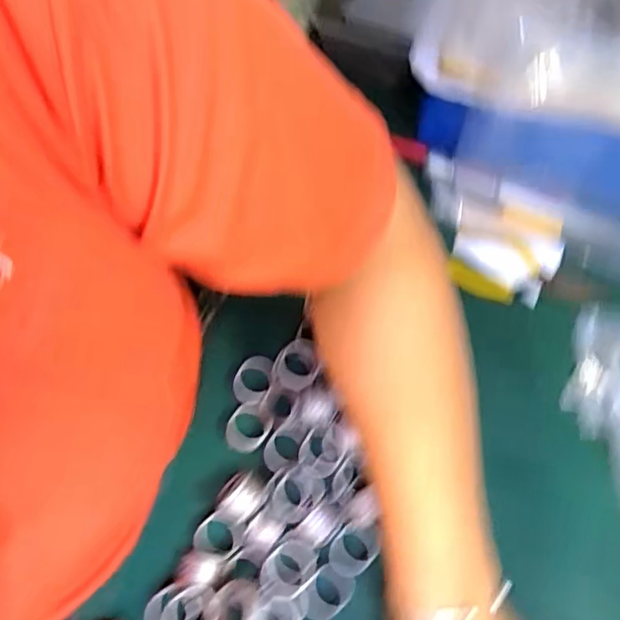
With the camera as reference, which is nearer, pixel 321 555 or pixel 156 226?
pixel 156 226

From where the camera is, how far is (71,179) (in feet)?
0.48

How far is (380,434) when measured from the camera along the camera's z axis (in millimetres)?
258

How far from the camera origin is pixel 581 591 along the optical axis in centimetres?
35.9

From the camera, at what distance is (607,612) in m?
0.35

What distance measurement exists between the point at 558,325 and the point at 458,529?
21.0cm

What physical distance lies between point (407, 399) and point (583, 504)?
0.21 metres

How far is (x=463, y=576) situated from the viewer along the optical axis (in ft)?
0.79

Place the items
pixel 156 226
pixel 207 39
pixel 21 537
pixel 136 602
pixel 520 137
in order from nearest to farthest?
pixel 207 39 < pixel 156 226 < pixel 21 537 < pixel 136 602 < pixel 520 137

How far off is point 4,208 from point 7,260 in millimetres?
18

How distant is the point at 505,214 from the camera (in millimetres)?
416

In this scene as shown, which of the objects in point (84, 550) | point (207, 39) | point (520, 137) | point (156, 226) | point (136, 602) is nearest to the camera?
point (207, 39)

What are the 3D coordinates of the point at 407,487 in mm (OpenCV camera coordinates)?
(47, 86, 253)

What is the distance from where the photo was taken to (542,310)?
1.312 ft

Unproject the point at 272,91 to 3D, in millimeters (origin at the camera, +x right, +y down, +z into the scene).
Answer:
(-13, -75, 181)

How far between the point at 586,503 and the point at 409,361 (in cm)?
22.7

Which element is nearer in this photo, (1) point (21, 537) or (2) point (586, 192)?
(1) point (21, 537)

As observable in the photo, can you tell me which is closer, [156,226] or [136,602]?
[156,226]

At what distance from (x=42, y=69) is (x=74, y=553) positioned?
239 mm

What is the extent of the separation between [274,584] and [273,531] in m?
0.03

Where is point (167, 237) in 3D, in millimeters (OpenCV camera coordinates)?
(-51, -26, 186)

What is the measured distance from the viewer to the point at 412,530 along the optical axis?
251 millimetres

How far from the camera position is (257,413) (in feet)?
1.17
